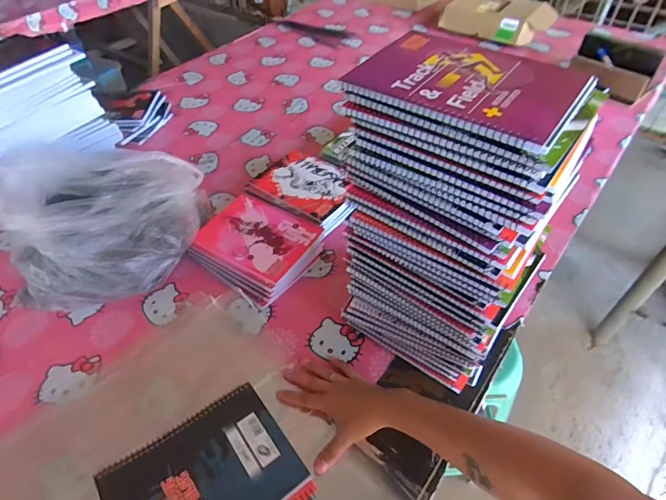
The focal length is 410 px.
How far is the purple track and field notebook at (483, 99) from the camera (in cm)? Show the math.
Edges: (374, 53), (571, 118)
Physical size ≈ 19.4 cm
Size in the image = √((571 − 374)² + (118 − 53)²) = 207 px
Depth = focal length × physical size / size in the image = 410 × 19.4 / 207 = 38.4 cm
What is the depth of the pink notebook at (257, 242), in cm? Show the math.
Edges: (207, 222), (305, 265)
Physical size ≈ 19.7 cm
Size in the image = √((305 − 207)² + (265 − 222)²) = 107 px
Depth = focal length × physical size / size in the image = 410 × 19.7 / 107 = 75.5 cm
